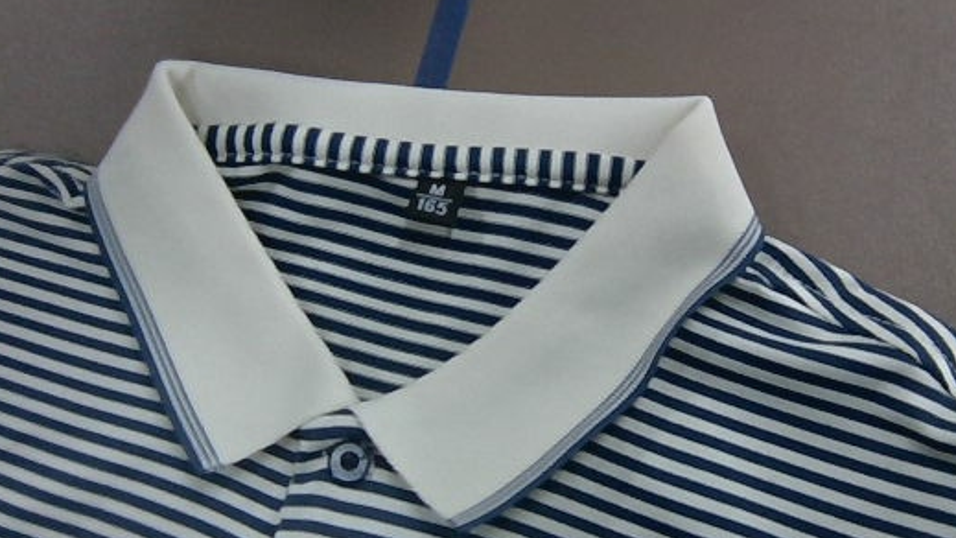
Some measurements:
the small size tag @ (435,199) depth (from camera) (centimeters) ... 24
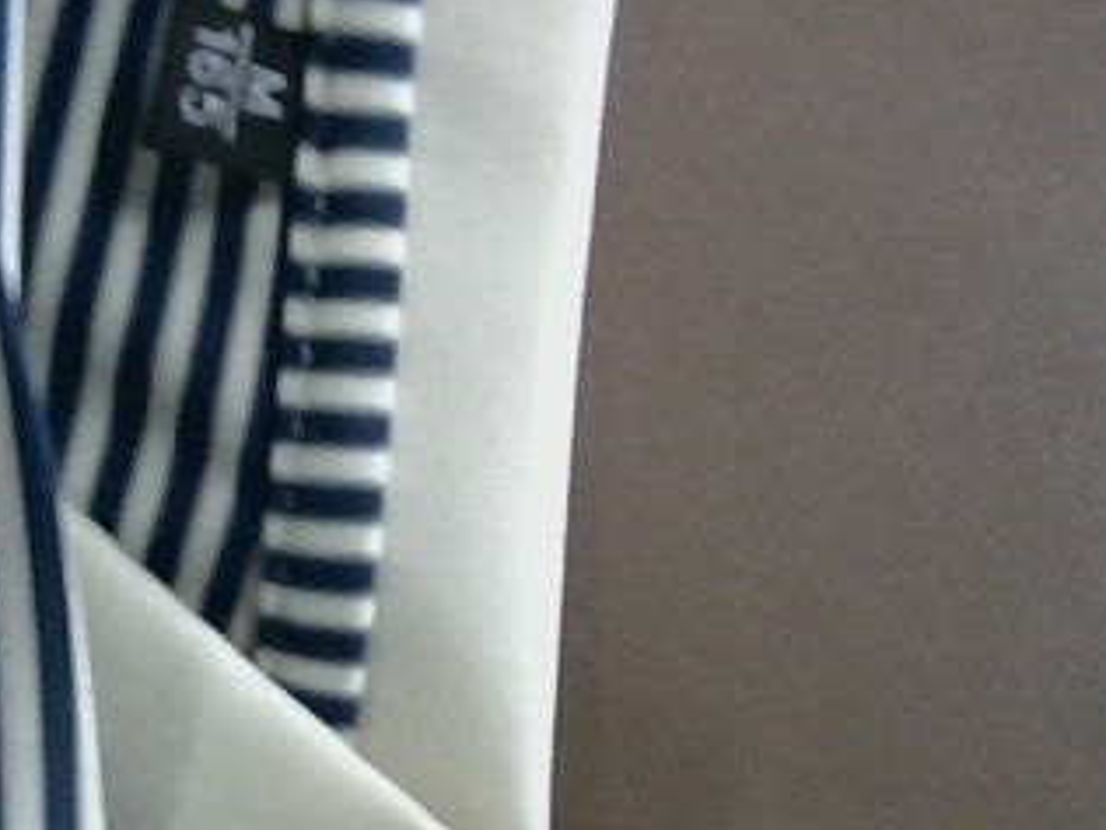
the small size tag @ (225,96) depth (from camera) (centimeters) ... 14
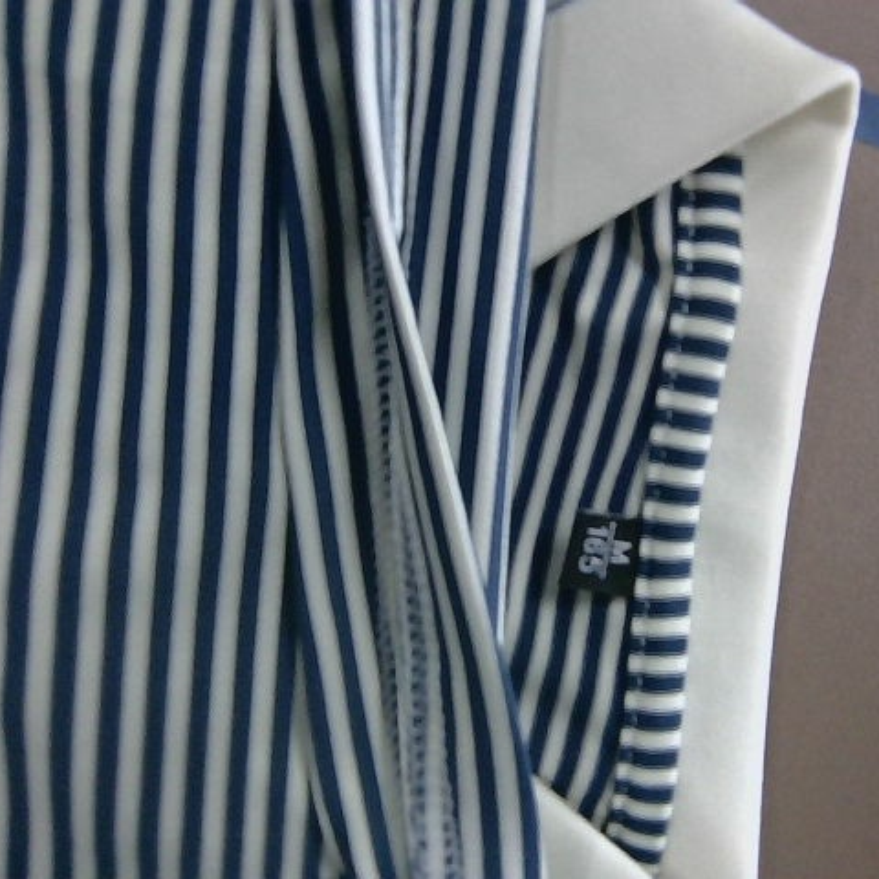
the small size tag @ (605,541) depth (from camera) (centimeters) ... 15
